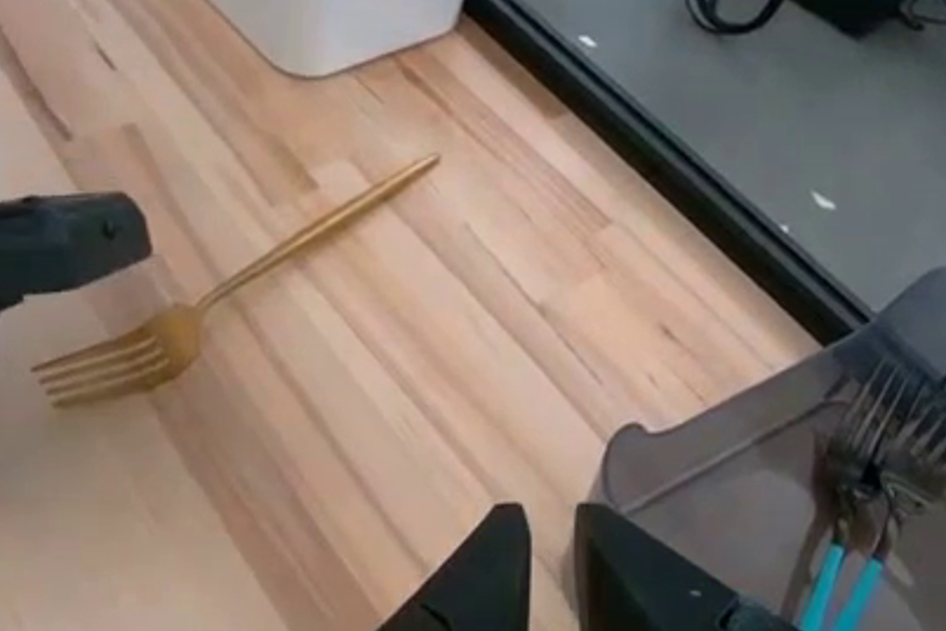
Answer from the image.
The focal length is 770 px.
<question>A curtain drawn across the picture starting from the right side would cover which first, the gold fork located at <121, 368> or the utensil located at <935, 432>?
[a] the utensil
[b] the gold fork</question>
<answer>a</answer>
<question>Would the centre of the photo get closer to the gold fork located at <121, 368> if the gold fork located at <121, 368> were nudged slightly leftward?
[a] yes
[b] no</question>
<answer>b</answer>
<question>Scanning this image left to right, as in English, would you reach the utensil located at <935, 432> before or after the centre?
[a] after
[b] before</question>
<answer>a</answer>
